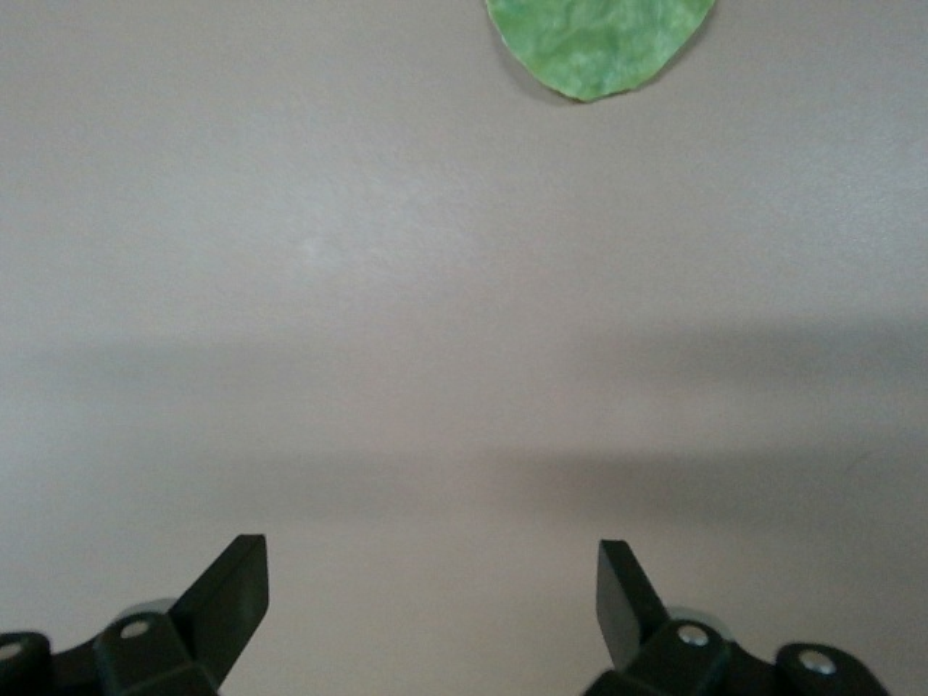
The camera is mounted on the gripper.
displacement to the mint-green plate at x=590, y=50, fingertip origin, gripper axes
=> right: 0.071 metres, up: 0.203 metres, forward: 0.132 metres
